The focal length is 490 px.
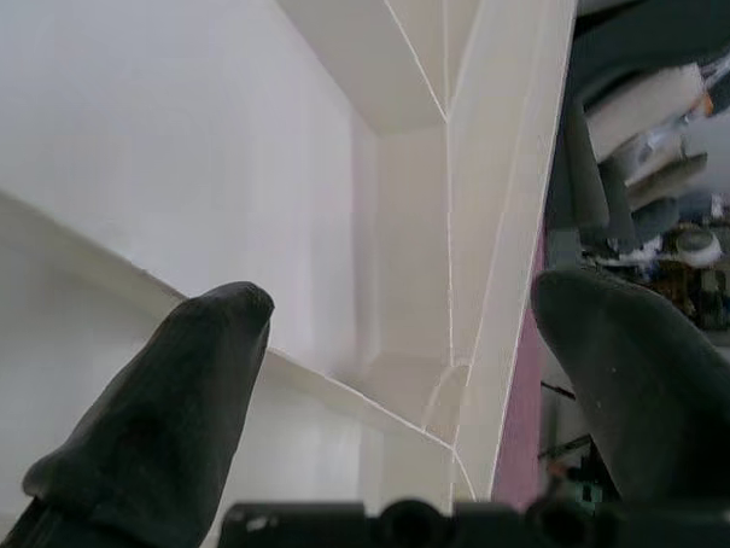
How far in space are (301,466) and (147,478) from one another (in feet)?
0.42

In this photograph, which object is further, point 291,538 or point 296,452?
point 296,452

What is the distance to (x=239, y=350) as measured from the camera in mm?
83

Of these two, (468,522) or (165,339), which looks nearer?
(468,522)

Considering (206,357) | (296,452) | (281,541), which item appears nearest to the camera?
(281,541)

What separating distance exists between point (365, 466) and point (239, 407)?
138mm

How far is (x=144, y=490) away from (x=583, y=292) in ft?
0.26

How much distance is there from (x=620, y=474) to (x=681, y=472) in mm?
15

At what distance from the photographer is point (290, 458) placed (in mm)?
177

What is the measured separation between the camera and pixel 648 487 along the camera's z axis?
0.07 m

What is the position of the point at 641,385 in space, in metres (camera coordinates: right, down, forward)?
(0.040, 0.016, 0.071)

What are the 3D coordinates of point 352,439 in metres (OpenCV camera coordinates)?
(-0.005, 0.069, 0.205)

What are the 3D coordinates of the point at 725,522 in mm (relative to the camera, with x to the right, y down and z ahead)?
(36, 25, 50)

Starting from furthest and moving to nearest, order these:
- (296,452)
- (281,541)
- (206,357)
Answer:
(296,452)
(206,357)
(281,541)

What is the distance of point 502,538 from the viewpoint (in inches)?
1.98

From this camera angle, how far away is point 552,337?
103 mm

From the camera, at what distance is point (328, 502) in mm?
57

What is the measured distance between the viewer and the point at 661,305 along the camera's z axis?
7.8 centimetres

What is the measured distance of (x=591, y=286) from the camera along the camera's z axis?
0.09 m

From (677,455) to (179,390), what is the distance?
67mm

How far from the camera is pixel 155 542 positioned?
0.06 m

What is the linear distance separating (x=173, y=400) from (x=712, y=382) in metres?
0.07
